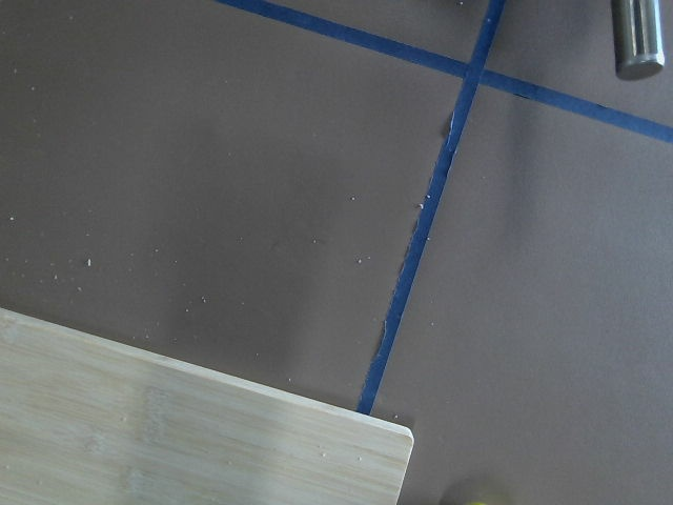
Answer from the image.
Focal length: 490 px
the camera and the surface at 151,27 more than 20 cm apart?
Yes.
